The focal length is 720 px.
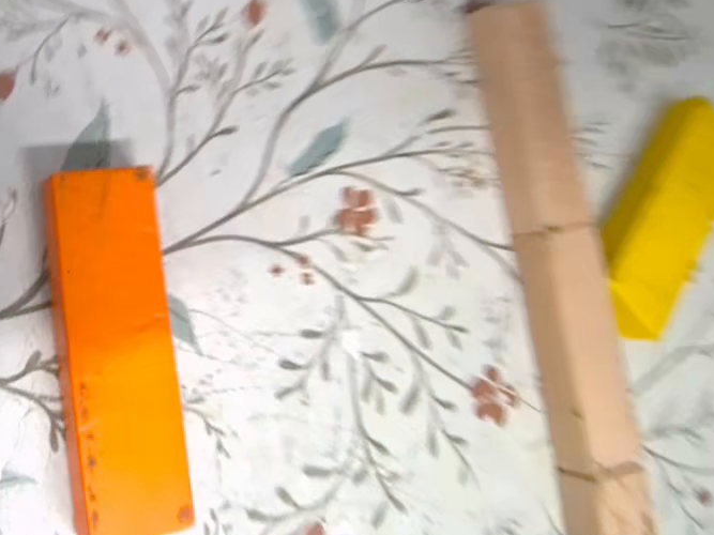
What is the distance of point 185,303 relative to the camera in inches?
8.03

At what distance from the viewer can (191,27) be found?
8.17 inches

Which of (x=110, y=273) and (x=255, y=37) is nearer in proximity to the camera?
(x=110, y=273)

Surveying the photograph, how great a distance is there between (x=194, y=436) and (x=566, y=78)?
0.190 m

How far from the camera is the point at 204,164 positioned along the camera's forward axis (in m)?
0.209

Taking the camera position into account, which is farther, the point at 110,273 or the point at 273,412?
the point at 273,412

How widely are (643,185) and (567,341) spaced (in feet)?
0.232

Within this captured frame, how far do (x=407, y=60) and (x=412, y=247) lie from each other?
0.060 m

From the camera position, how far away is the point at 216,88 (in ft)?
0.696

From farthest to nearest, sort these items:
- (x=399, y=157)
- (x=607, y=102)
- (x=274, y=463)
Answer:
(x=607, y=102)
(x=399, y=157)
(x=274, y=463)

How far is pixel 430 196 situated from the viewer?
0.258 metres

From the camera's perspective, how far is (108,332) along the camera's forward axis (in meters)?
0.173

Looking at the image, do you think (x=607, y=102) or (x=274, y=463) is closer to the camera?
(x=274, y=463)

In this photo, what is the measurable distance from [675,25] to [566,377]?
15.7 cm

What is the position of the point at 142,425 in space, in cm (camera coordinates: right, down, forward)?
(-5.3, 3.7, 17.8)

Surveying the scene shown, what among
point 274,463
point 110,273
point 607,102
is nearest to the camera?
point 110,273

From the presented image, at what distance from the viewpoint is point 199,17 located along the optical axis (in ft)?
0.687

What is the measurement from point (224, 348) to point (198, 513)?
1.66 inches

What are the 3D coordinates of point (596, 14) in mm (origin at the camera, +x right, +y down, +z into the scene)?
(88, -94, 312)

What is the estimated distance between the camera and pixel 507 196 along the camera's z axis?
0.894ft

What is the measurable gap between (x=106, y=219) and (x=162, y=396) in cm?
4.4

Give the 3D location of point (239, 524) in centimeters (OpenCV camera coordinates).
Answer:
(-3.5, 6.7, 21.1)

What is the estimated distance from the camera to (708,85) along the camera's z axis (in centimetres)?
34.8
